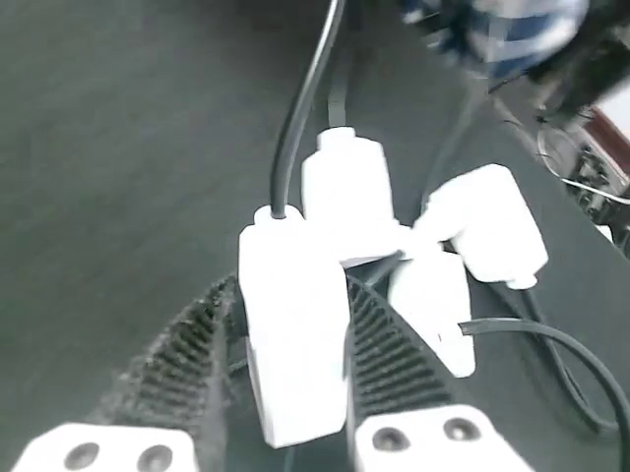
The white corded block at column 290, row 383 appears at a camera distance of 11.8 centimetres.
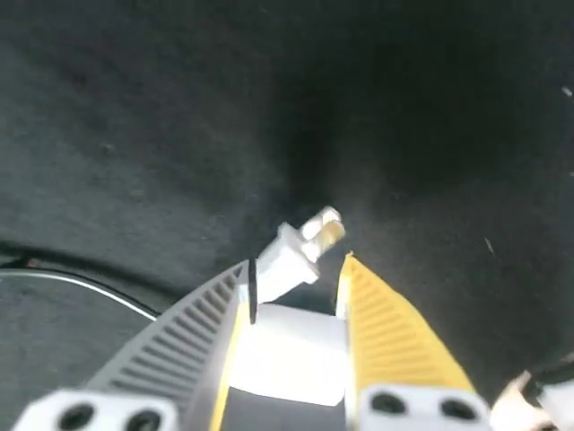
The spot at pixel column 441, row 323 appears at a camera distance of 16.7 centimetres.
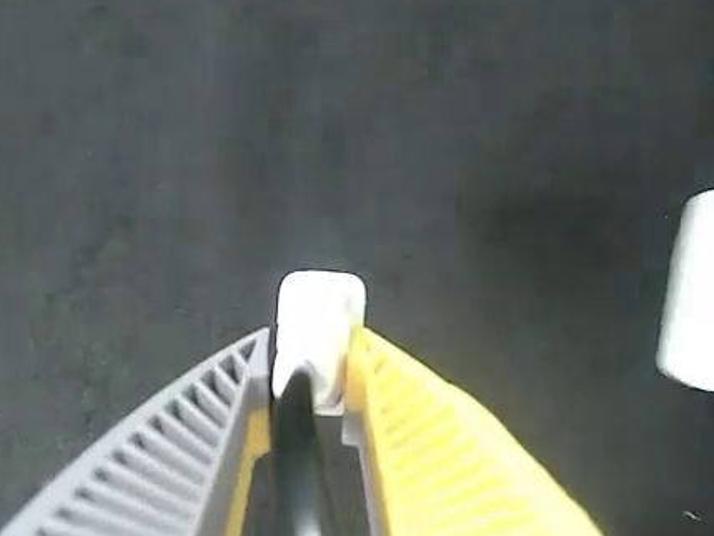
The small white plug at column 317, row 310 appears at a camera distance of 13.1 centimetres.
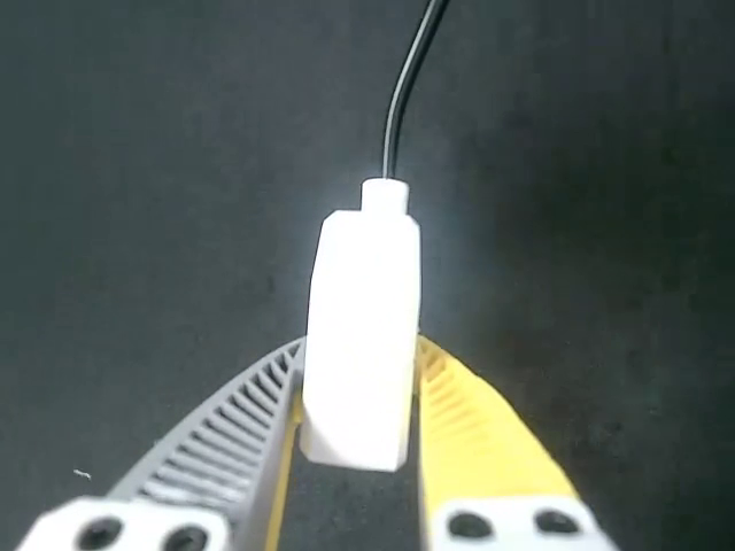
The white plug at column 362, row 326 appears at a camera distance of 11.2 centimetres.
